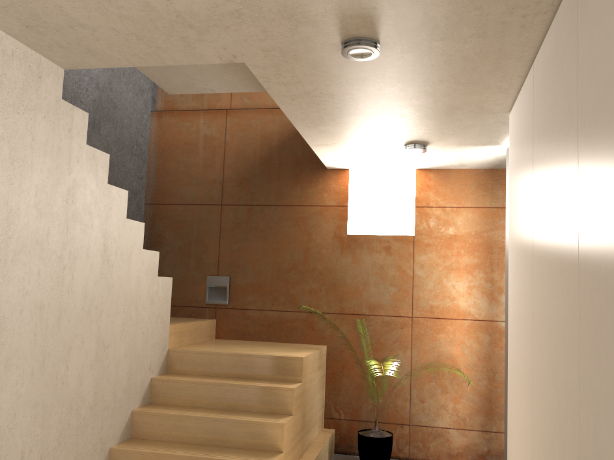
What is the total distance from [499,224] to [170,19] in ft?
11.4

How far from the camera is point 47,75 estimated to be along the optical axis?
2952 millimetres

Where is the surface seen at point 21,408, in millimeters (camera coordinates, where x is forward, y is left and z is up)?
(2800, 1382, -866)

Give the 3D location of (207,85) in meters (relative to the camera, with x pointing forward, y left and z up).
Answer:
(4.11, 0.71, 1.02)

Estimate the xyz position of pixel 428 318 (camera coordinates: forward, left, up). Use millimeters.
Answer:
(4989, -1050, -768)

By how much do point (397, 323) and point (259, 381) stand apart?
58.2 inches

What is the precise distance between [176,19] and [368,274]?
317cm

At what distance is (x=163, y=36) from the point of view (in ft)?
8.59

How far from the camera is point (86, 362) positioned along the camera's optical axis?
3331 millimetres

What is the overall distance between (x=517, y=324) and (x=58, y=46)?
2676 mm

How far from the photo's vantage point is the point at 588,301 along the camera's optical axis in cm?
169

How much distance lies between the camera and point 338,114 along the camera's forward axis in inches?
144

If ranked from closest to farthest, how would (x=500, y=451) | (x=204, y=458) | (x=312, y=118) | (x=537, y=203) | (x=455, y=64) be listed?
(x=537, y=203) → (x=455, y=64) → (x=204, y=458) → (x=312, y=118) → (x=500, y=451)

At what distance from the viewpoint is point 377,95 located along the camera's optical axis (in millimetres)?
3286

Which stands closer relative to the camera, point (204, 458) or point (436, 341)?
point (204, 458)

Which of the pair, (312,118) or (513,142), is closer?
(513,142)

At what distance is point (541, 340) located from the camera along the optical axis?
237 centimetres

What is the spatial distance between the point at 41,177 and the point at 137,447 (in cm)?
180

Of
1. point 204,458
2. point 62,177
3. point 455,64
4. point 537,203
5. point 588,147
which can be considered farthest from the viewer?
point 204,458

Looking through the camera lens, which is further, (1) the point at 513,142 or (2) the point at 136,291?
(2) the point at 136,291

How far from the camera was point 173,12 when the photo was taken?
2388 millimetres

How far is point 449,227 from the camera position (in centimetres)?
504

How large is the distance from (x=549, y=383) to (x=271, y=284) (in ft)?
11.0
